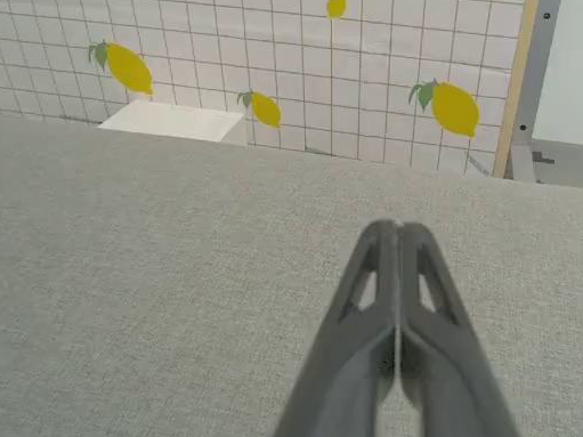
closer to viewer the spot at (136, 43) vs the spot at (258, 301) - The spot at (258, 301)
